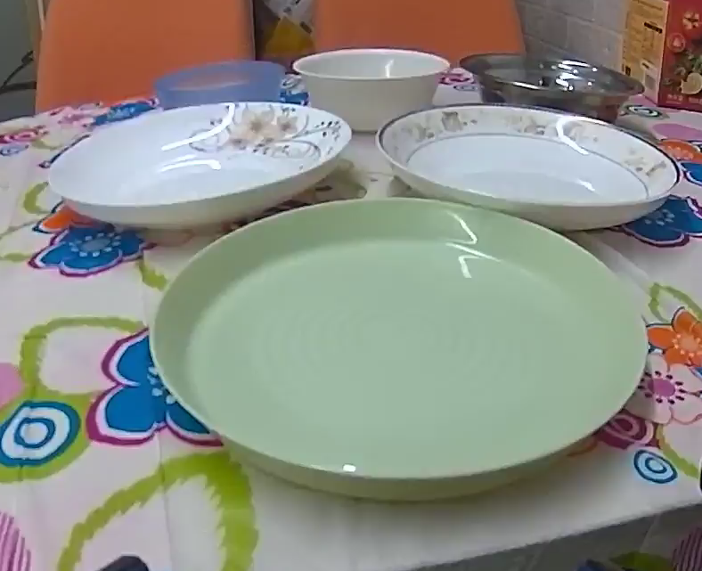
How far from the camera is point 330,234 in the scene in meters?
0.318

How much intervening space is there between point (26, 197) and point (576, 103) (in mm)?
392

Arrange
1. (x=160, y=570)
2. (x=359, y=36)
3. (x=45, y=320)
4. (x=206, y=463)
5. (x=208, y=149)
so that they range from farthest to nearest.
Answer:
(x=359, y=36), (x=208, y=149), (x=45, y=320), (x=206, y=463), (x=160, y=570)

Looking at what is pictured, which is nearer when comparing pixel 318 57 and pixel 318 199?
pixel 318 199

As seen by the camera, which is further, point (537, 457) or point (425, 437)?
point (425, 437)

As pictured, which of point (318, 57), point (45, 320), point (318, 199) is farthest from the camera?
point (318, 57)

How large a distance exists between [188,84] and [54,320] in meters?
0.304

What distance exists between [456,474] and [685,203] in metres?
0.302

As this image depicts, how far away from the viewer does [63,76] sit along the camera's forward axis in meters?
0.988

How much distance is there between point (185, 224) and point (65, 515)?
0.568 ft

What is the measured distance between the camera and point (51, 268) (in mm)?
321

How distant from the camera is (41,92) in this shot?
3.244 feet

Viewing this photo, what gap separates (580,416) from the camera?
20.6cm

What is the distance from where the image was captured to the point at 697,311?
27.4 centimetres

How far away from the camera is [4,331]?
10.75 inches

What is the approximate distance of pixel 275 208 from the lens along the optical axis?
0.370 meters

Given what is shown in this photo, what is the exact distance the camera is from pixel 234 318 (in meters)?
0.269

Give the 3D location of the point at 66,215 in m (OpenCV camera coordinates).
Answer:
(-0.175, -0.049, 0.384)

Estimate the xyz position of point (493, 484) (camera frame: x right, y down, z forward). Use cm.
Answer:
(4.0, 5.5, 17.7)

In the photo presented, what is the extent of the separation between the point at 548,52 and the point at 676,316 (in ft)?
3.930

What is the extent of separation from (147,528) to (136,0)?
1.016 metres

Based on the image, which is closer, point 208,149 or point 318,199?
point 318,199

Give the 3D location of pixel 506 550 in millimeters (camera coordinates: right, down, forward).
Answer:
(43, 73, 170)
